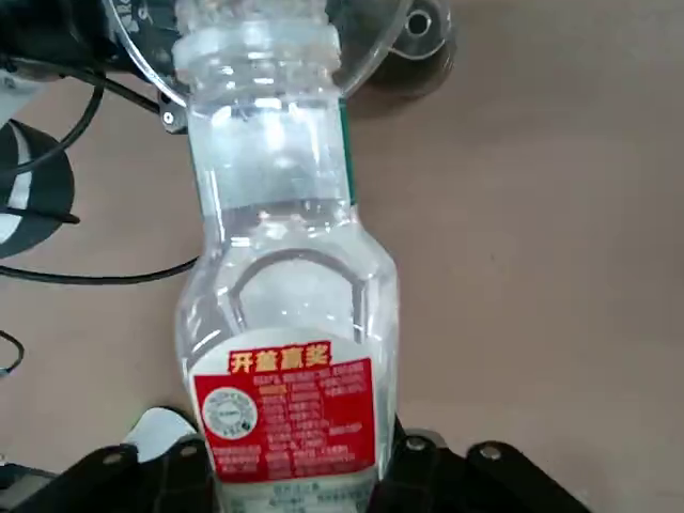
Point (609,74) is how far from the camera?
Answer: That's 41.2 centimeters.
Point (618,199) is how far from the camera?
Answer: That's 44.4 centimeters.
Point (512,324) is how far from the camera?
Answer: That's 52.5 centimeters.
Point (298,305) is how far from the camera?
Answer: That's 9.2 centimeters.
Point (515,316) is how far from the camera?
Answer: That's 52.0 centimeters.
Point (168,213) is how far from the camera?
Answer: That's 63.7 centimeters.
